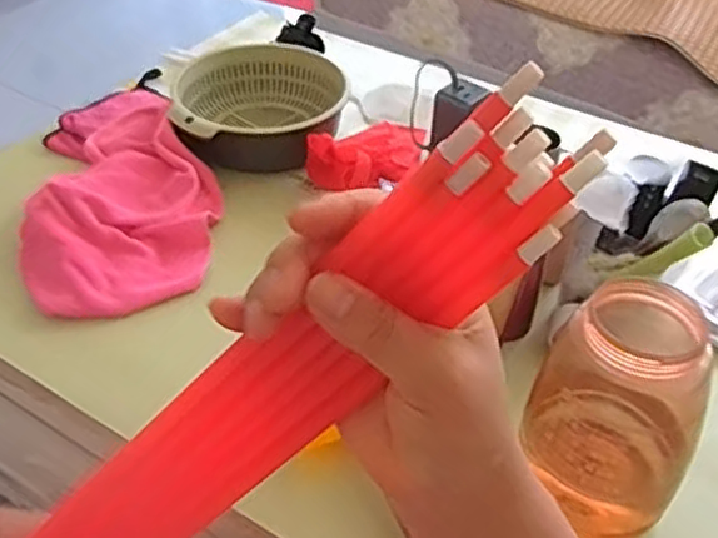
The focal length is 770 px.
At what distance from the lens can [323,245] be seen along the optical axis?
290 millimetres

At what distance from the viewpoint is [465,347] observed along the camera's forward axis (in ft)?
0.922

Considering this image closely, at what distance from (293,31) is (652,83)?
68.1cm

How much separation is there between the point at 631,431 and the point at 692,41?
3.605ft

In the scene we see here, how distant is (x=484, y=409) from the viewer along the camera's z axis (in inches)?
11.13

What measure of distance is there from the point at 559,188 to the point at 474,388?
77mm

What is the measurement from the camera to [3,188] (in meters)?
0.930

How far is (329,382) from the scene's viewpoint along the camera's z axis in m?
0.311

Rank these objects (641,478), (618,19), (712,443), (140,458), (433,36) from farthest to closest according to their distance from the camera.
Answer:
1. (433,36)
2. (618,19)
3. (712,443)
4. (641,478)
5. (140,458)

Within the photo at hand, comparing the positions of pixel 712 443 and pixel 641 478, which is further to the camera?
pixel 712 443

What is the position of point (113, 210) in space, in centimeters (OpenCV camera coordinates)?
(-27.3, -6.5, 86.0)

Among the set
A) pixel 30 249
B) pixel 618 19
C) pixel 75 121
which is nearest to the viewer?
pixel 30 249

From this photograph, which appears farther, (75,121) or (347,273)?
(75,121)

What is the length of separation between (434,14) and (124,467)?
1442 mm

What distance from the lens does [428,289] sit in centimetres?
28.4

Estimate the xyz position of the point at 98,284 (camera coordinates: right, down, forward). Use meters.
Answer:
(-0.265, 0.016, 0.785)

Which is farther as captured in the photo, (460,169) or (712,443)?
(712,443)

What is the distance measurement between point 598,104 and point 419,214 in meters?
1.285

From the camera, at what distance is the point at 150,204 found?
89.5cm

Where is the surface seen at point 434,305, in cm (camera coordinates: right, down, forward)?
(2.8, 1.4, 28.5)

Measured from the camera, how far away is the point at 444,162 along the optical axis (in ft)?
0.855

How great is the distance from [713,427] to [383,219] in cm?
57.7

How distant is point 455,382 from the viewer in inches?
10.78
